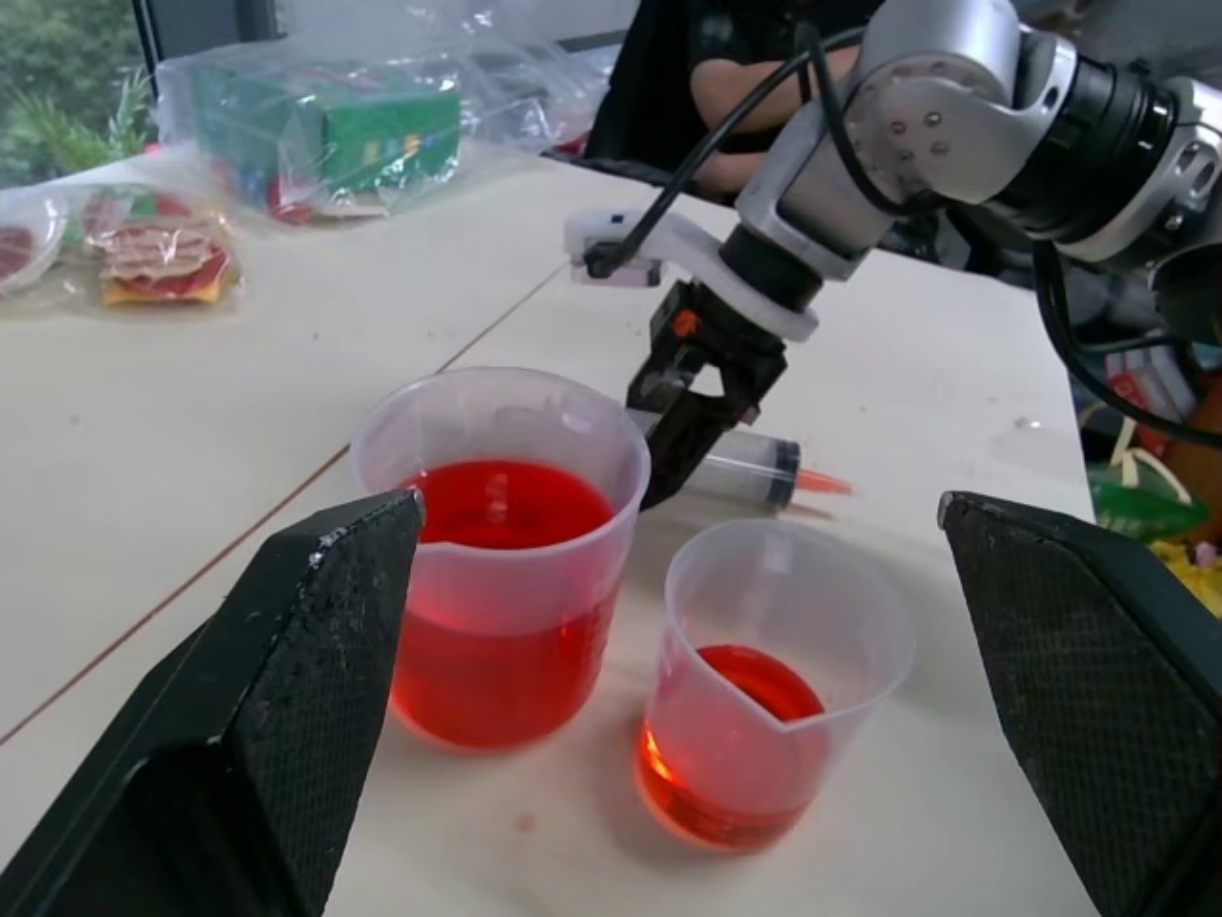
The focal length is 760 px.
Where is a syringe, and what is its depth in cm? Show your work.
Position in the image: (753, 469)
Edge pixels: (764, 504), (777, 439)
Size in pixels = sqrt((777 - 764)^2 + (504 - 439)^2) = 66 px
Actual size ≈ 3.3 cm
Depth = focal length * actual size / size in pixels = 760 * 3.3 / 66 = 38.0 cm
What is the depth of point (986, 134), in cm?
25.0
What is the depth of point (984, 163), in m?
0.257
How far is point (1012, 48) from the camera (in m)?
0.247
